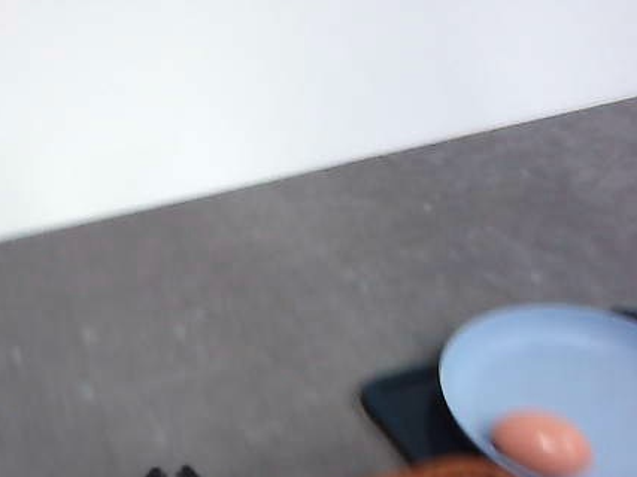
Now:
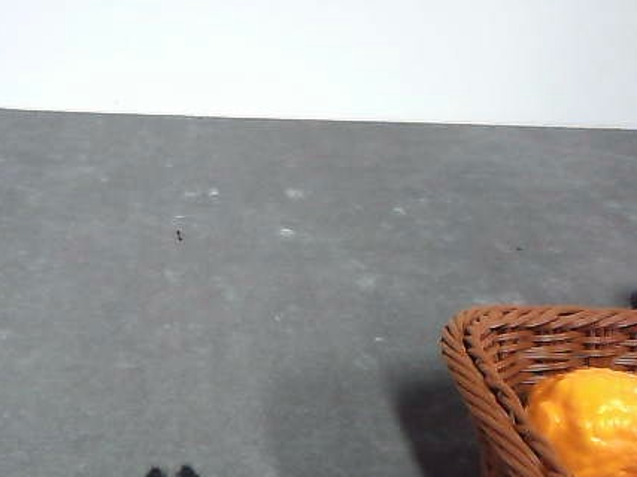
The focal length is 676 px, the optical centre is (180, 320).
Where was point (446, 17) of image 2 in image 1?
[186, 112]
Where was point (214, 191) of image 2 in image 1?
[16, 353]
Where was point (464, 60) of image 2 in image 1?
[211, 141]
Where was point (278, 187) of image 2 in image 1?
[73, 330]
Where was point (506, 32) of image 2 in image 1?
[240, 111]
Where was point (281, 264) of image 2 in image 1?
[86, 438]
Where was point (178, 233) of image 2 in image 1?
out of view
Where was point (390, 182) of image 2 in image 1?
[169, 295]
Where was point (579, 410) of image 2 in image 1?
out of view
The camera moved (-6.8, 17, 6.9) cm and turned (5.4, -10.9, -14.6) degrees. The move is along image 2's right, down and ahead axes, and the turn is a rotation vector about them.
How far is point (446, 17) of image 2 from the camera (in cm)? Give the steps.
In image 1: (186, 112)
Lens distortion: small
With the camera's turn undone = (186, 112) rotated by (-5.4, 10.9, 14.6) degrees = (358, 199)
Shift in y = 199 − 17 = 182 px
Pixels from centre = 199 − 320 = -121 px
Depth = (focal length × move down − pixels from centre × move ahead) / shift = (676 × 17 − (-121) × 6.9) / 182 = (11492 − (-834.9)) / 182 = 12326.9 / 182 = 67.7 cm
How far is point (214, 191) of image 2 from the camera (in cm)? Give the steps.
In image 1: (16, 353)
Lens distortion: small
With the camera's turn undone = (16, 353) rotated by (-5.4, 10.9, 14.6) degrees = (135, 389)
Shift in y = 389 − 191 = 198 px
Pixels from centre = 389 − 320 = 69 px
Depth = (focal length × move down − pixels from centre × move ahead) / shift = (676 × 17 − 69 × 6.9) / 198 = (11492 − 476.1) / 198 = 11015.9 / 198 = 55.6 cm
